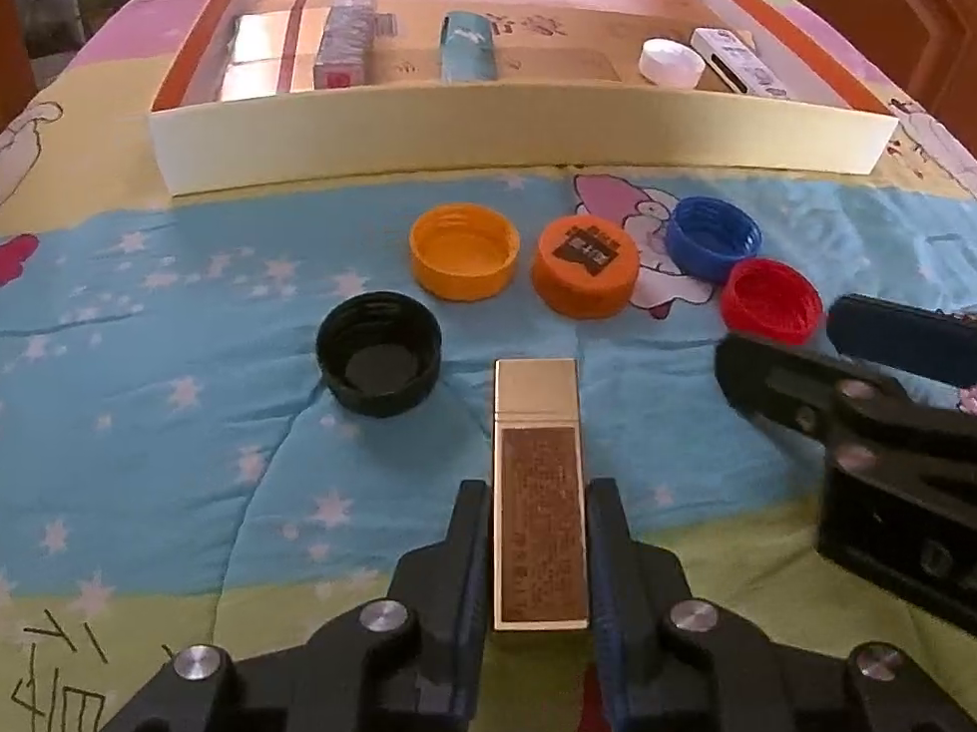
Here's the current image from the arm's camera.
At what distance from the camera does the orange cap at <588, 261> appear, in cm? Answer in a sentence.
The orange cap at <588, 261> appears at a camera distance of 16.7 centimetres.
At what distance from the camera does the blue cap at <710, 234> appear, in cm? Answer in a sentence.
The blue cap at <710, 234> appears at a camera distance of 19.1 centimetres.
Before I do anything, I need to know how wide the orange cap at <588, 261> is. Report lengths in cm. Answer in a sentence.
The true width of the orange cap at <588, 261> is 2.8 centimetres.
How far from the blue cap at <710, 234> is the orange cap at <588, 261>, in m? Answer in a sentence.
From the orange cap at <588, 261> to the blue cap at <710, 234> it is 0.050 metres.
